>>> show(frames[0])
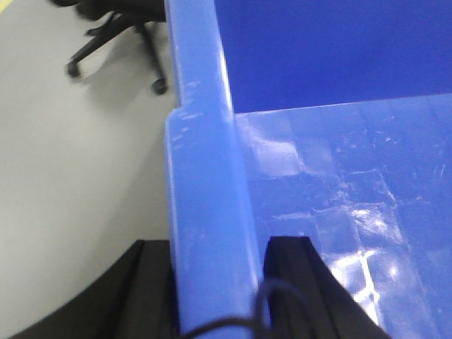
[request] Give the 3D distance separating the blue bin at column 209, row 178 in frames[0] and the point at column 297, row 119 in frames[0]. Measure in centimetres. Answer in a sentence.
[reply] The direct distance between the blue bin at column 209, row 178 in frames[0] and the point at column 297, row 119 in frames[0] works out to 21.4 centimeters.
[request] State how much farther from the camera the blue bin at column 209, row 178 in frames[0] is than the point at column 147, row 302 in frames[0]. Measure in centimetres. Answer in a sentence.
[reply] The front-to-back separation from the point at column 147, row 302 in frames[0] back to the blue bin at column 209, row 178 in frames[0] is 2.6 centimeters.
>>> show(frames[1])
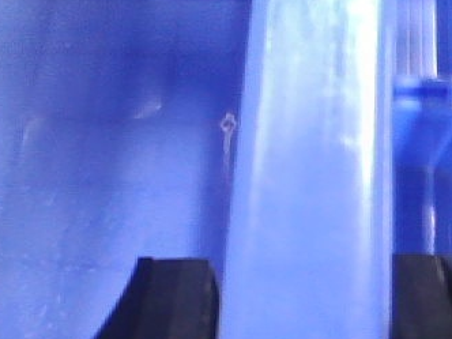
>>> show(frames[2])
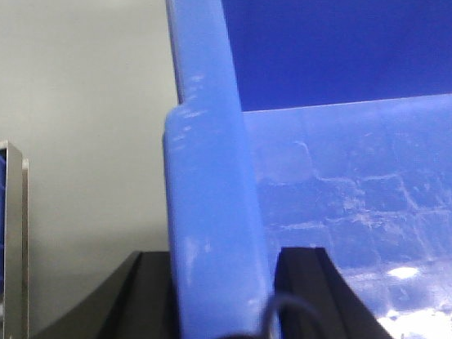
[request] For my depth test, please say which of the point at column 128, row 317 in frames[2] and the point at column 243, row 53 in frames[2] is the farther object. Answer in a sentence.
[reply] Of the two, the point at column 128, row 317 in frames[2] and the point at column 243, row 53 in frames[2], the farther is the point at column 243, row 53 in frames[2].
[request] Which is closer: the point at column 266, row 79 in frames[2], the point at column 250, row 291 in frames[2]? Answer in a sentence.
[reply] Between the point at column 250, row 291 in frames[2] and the point at column 266, row 79 in frames[2], the nearer to the camera turns out to be the point at column 250, row 291 in frames[2].
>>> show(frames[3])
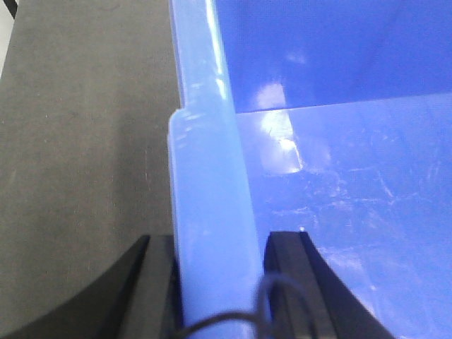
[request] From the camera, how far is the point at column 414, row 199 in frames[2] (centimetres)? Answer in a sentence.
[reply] Along the camera's viewing axis, the point at column 414, row 199 in frames[2] is 29.8 centimeters out.
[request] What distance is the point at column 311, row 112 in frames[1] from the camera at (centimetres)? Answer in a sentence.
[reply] By my estimate, the point at column 311, row 112 in frames[1] is 10.9 centimeters from the camera.
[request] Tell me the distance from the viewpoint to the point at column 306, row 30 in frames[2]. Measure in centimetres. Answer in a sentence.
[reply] The distance between the lens and the point at column 306, row 30 in frames[2] is 23.7 centimeters.
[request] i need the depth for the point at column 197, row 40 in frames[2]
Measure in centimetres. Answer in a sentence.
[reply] Relative to the camera, the point at column 197, row 40 in frames[2] sits at a depth of 11.6 centimeters.
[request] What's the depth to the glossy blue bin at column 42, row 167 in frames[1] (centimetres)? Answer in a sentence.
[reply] The glossy blue bin at column 42, row 167 in frames[1] lies at roughly 29.3 centimeters from the camera.
